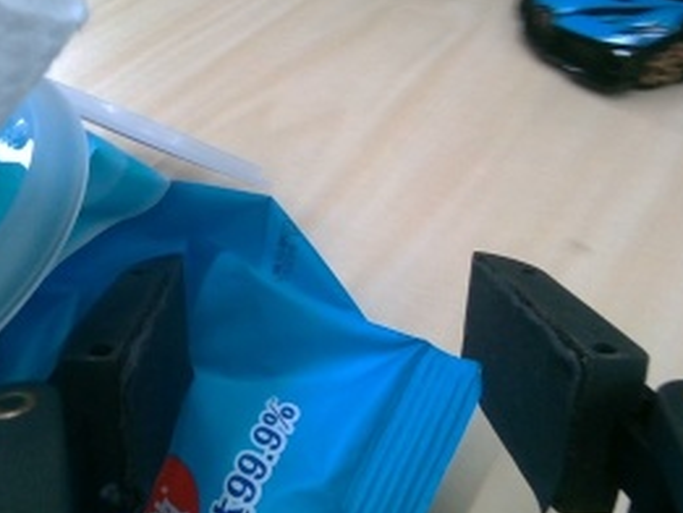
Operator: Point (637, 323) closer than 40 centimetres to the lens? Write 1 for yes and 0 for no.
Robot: 1
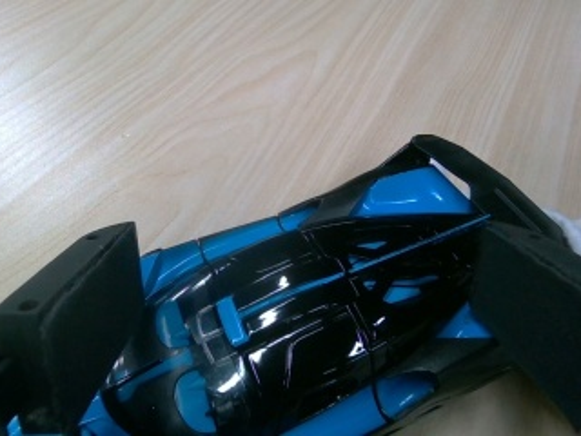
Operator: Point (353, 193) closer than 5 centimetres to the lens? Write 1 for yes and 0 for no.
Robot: 0
